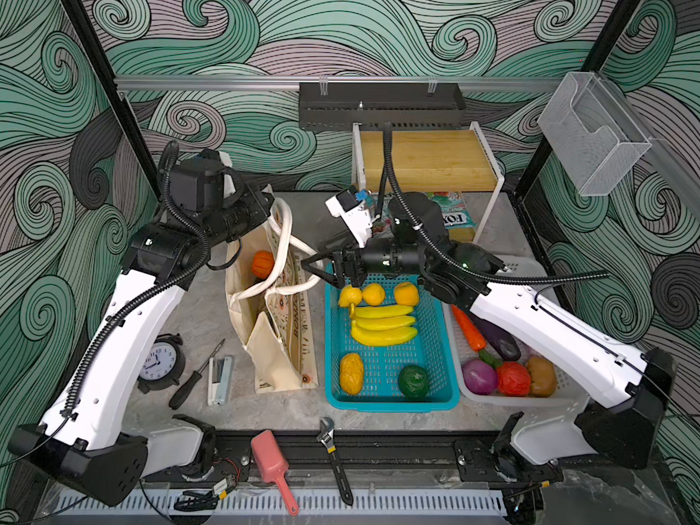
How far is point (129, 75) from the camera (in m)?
0.961
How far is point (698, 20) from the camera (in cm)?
69.4
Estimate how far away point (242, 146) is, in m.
1.158
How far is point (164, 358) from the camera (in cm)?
86.2
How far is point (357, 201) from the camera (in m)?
0.575
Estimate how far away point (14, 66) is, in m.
0.688
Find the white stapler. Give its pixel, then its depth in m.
(220, 370), 0.845 m
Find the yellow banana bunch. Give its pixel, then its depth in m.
(384, 325), 0.899 m
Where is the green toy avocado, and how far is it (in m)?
(413, 380), 0.805 m
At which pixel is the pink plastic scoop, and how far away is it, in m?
(271, 460), 0.732 m
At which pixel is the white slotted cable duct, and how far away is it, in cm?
(314, 503), 70.7 cm
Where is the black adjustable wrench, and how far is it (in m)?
(326, 434), 0.775 m
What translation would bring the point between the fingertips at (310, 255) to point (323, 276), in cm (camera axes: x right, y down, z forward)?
2.2, 2.9, -5.0
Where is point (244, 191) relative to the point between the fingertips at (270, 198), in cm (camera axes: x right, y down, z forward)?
-2.5, -0.4, -10.5
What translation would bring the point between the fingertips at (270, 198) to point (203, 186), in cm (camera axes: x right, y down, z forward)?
-5.5, -0.2, -20.8
